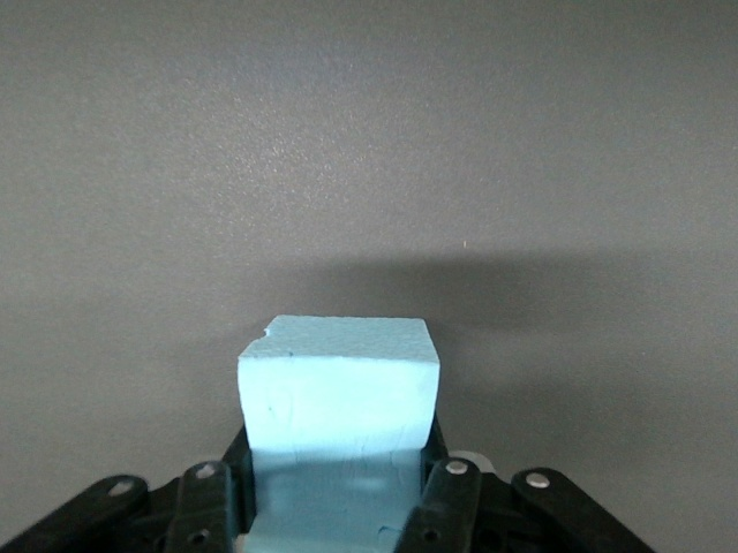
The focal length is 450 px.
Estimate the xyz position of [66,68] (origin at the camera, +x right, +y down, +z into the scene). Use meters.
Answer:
(-0.118, -0.082, 0.170)

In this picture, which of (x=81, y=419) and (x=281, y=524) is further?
(x=81, y=419)

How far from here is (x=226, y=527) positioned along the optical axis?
9.0cm

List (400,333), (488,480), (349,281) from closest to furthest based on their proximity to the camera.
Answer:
(488,480), (400,333), (349,281)

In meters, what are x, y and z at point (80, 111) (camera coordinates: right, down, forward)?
(-0.113, -0.066, 0.172)

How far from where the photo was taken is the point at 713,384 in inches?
7.11

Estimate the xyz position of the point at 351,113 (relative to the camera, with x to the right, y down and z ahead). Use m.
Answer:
(-0.008, -0.064, 0.170)

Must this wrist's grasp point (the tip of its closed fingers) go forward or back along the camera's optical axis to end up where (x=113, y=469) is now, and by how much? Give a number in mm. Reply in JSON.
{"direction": "forward", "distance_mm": 25}

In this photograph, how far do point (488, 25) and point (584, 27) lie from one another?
36 mm

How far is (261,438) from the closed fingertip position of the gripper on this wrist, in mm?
46

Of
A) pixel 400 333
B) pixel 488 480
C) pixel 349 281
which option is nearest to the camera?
pixel 488 480

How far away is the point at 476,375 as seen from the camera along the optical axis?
0.182 meters

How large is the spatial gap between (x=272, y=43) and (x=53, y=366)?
0.519 ft

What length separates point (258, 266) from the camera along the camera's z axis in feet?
0.583

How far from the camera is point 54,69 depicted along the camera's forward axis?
0.170 meters

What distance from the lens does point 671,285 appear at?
0.176 meters

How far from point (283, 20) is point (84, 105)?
84 millimetres

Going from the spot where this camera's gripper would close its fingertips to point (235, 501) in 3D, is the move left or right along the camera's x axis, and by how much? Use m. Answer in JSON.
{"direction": "left", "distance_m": 0.026}

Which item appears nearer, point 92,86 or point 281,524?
point 281,524

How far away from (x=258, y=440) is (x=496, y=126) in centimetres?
13.9

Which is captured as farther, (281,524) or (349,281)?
(349,281)

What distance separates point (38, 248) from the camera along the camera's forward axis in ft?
0.585

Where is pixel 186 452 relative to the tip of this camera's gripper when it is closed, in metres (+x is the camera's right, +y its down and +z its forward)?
(-0.068, 0.010, 0.023)

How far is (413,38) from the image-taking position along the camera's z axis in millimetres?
167

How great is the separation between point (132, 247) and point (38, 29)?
0.088m

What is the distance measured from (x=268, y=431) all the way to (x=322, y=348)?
2.8 centimetres

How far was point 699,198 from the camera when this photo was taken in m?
0.172
